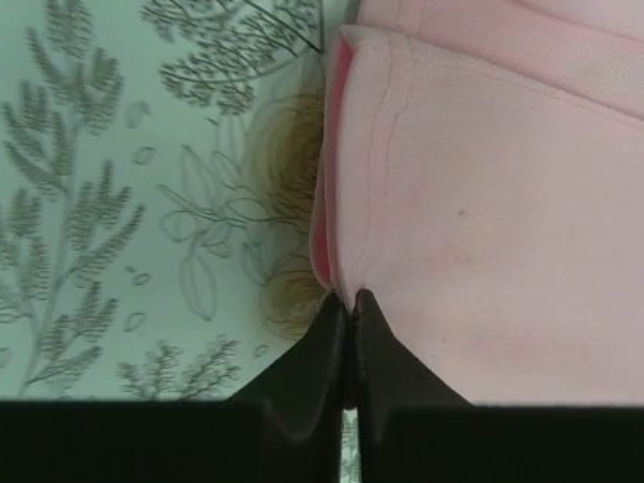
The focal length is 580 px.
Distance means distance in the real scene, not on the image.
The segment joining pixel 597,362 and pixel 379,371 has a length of 12.3 centimetres.
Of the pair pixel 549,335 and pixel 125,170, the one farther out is pixel 549,335.
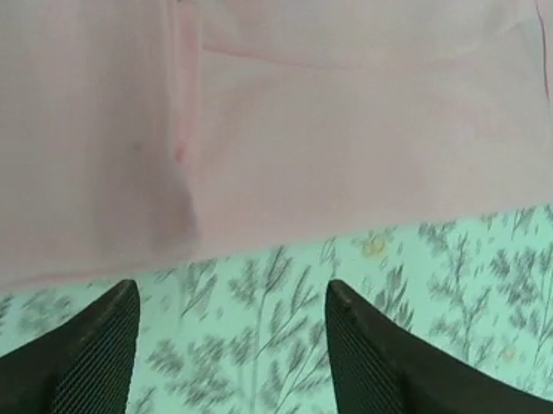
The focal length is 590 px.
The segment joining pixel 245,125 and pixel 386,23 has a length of 8.7 centimetres.
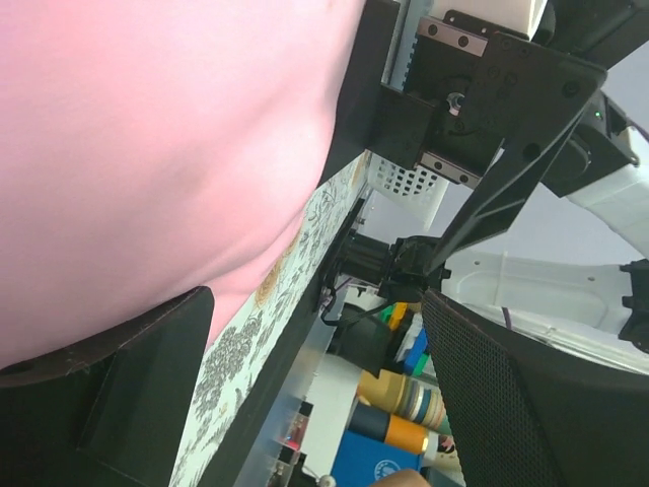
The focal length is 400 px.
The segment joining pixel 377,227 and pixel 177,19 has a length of 79.8 centimetres.
